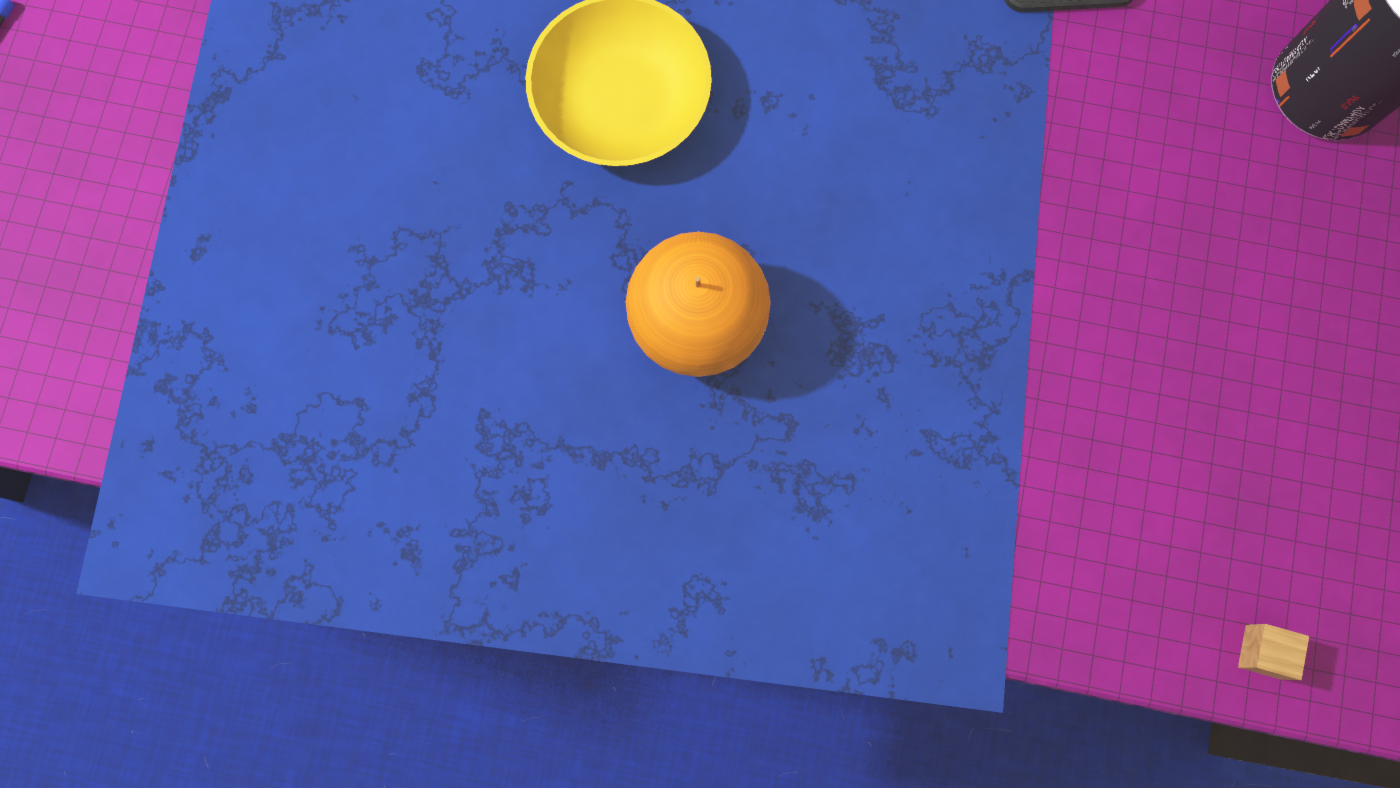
Checking: how far is the block seen at (1273, 651) from my camera right now?

The block seen at (1273, 651) lies at roughly 616 millimeters from the camera.

how far is the bowl seen at (618, 80) from the block seen at (1273, 651) in real life

Measured in 3D, the distance from the block seen at (1273, 651) to the bowl seen at (618, 80) is 457 millimeters.

What distance separates the bowl seen at (618, 80) from the camera?

From the viewpoint of this photo, the bowl seen at (618, 80) is 700 millimeters away.

distance from camera to the spot at (559, 43)?

Seen from the camera, the spot at (559, 43) lies at a depth of 692 millimeters.

Range to the spot at (1193, 606)?

The depth of the spot at (1193, 606) is 643 millimeters.

At what distance from the camera does the spot at (189, 459) appear?

The spot at (189, 459) is at a depth of 659 millimeters.

